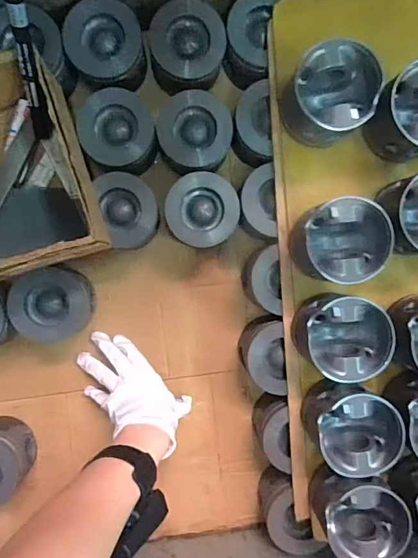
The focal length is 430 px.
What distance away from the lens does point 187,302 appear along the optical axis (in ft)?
1.973

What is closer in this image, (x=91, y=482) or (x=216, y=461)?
(x=91, y=482)

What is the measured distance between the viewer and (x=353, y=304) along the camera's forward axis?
1.470 feet

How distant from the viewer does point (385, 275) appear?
1.724ft

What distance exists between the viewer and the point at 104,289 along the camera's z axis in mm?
591

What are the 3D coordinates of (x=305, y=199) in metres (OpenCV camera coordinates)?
(0.115, -0.094, 0.515)

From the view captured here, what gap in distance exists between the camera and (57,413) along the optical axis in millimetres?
593

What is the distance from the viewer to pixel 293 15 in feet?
1.639

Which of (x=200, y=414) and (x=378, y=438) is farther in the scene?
(x=200, y=414)

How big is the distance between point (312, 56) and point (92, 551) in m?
0.483

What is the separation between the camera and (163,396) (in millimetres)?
546

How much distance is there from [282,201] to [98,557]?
15.59 inches

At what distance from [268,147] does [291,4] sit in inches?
6.15

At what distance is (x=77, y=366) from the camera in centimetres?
58.5

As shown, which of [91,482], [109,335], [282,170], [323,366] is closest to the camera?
[91,482]

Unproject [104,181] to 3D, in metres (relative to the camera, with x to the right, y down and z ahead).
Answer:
(-0.125, -0.117, 0.525)

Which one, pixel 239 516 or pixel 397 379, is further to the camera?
pixel 239 516

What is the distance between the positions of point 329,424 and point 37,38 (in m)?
0.560

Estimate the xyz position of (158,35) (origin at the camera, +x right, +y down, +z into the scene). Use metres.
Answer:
(-0.059, -0.288, 0.521)

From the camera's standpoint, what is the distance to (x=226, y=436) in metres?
0.616

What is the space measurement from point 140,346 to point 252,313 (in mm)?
161

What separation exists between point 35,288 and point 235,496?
0.400 meters

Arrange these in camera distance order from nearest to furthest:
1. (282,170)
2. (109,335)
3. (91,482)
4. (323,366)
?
(91,482) < (323,366) < (282,170) < (109,335)
